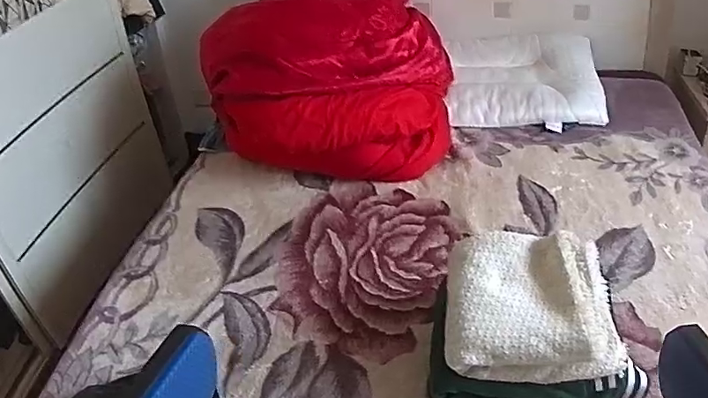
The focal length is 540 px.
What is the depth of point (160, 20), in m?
2.079
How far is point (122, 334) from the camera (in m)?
0.923
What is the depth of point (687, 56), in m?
1.882
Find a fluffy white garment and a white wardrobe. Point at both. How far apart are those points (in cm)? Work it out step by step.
Fluffy white garment: at (525, 301), depth ≈ 82.3 cm
White wardrobe: at (16, 181), depth ≈ 124.4 cm
Difference in the image plane ≈ 137.6 cm
Depth difference = 124.4 − 82.3 = 42.1 cm
Total distance = √(difference in the image plane² + depth difference²) = √(137.6² + 42.1²) = 143.9 cm
